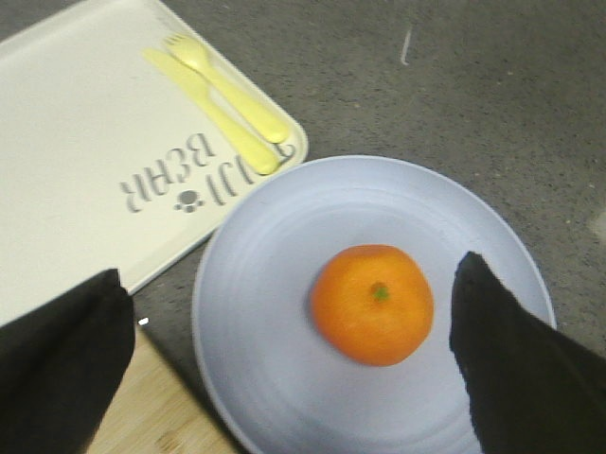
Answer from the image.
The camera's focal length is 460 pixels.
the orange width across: 69mm.
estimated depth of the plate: 292mm.
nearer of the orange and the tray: The orange.
